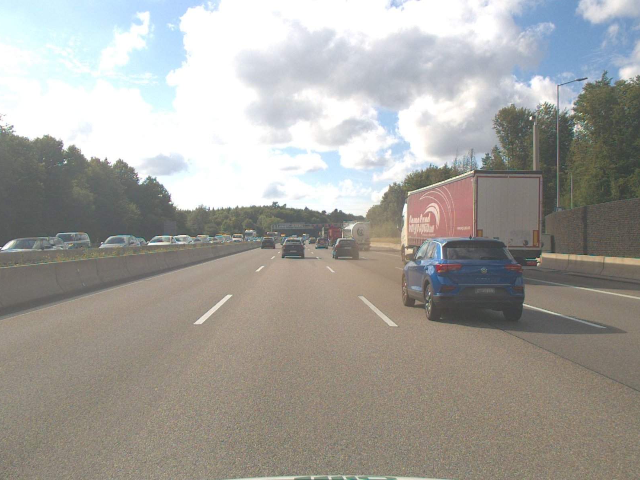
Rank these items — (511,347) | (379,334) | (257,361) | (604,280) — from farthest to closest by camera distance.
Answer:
(604,280)
(379,334)
(511,347)
(257,361)

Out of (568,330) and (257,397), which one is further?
(568,330)

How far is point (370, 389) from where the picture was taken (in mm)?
6603

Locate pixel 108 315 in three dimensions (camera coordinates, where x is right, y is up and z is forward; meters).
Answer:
(-4.12, -1.40, 12.52)

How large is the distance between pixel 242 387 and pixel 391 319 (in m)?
6.11

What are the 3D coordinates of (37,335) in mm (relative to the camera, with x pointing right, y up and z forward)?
(-4315, -1395, 9810)

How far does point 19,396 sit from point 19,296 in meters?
8.61

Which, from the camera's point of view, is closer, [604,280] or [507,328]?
[507,328]

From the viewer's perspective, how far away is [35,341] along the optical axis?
943cm

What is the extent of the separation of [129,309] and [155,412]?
8.38m

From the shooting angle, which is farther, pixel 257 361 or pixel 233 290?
pixel 233 290

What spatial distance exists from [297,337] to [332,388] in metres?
3.44

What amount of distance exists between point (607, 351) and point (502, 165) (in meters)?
14.6

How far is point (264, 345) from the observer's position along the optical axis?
930 centimetres

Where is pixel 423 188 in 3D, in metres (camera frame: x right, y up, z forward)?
(5.32, 2.54, 33.39)

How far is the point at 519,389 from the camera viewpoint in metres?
6.65

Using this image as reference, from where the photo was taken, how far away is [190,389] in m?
6.55

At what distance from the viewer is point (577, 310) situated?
46.4 feet

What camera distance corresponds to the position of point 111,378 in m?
7.03

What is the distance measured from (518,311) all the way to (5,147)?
78.8m

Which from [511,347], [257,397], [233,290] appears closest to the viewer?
[257,397]

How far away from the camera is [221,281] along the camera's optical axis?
73.6ft

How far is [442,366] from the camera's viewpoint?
7883 mm
